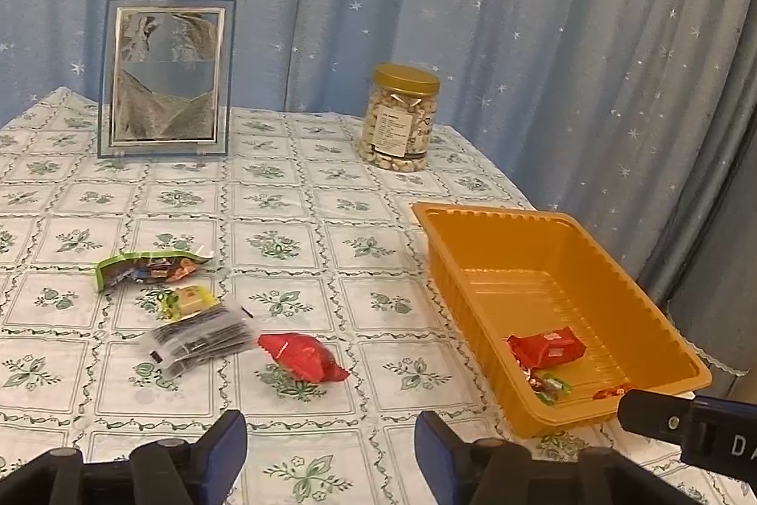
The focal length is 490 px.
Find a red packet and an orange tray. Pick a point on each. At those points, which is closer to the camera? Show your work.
Red packet: at (296, 351), depth ≈ 33.4 cm
Orange tray: at (508, 271), depth ≈ 53.1 cm
Compare the depths: 33.4 < 53.1
Closer: red packet
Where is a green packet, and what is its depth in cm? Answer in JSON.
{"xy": [167, 266], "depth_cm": 41.4}
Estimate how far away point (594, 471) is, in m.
0.082
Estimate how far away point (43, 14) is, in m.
0.660
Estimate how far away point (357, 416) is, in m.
0.348
